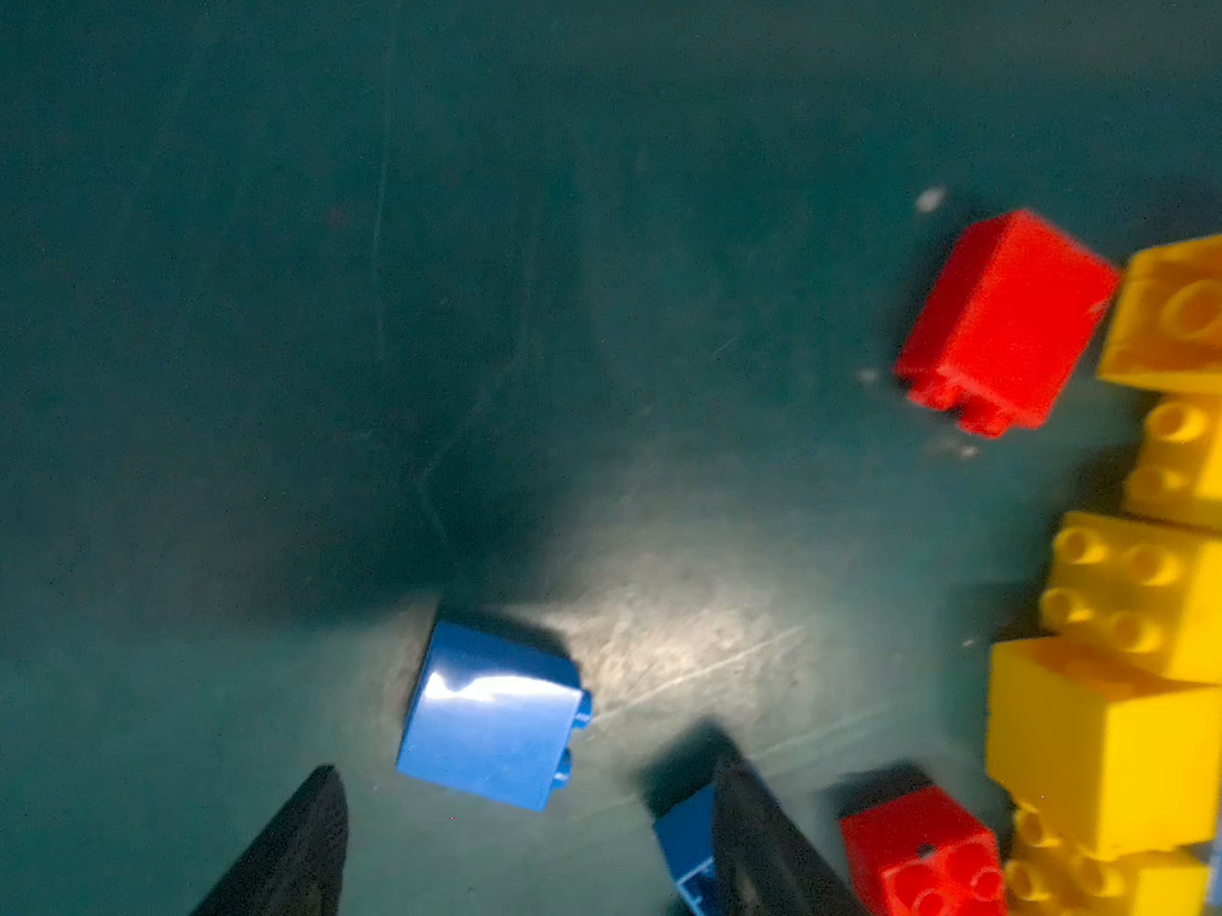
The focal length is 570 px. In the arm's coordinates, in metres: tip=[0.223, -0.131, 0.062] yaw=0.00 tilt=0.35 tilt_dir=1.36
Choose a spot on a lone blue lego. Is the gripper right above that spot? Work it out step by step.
Lone blue lego: at (492, 714)
Spot straight below the gripper: (506, 629)
Error right in the image ~ -0.004 m
Error up in the image ~ -0.015 m
Image right, in the arm's axes = (cos(yaw), sin(yaw)) = (cos(0.00), sin(0.00)) = (1.000, 0.000)
Image up, in the arm's axes = (-sin(yaw), cos(yaw)) = (0.000, 1.000)
Move = error right * image right + error up * image up = -0.004 * (1.000, 0.000) + (-0.015) * (0.000, 1.000) = (-0.004, -0.015) m
Goal = tip + move = (0.223, -0.131) + (-0.004, -0.015) = (0.219, -0.146) m
Distance to move = sqrt((-0.004)**2 + (-0.015)**2) = 0.016 m
Lined up (within 0.02 m)? 0.016 < 0.02, so yes
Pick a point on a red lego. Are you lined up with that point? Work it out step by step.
Red lego: at (1002, 322)
Spot straight below the gripper: (506, 629)
Error right in the image ~ 0.118 m
Error up in the image ~ 0.072 m
Image right, in the arm's axes = (cos(yaw), sin(yaw)) = (cos(0.00), sin(0.00)) = (1.000, 0.000)
Image up, in the arm's axes = (-sin(yaw), cos(yaw)) = (0.000, 1.000)
Move = error right * image right + error up * image up = 0.118 * (1.000, 0.000) + 0.072 * (0.000, 1.000) = (0.118, 0.072) m
Goal = tip + move = (0.223, -0.131) + (0.118, 0.072) = (0.341, -0.059) m
Distance to move = sqrt(0.118**2 + 0.072**2) = 0.138 m
Lined up (within 0.02 m)? 0.138 >= 0.02, so no
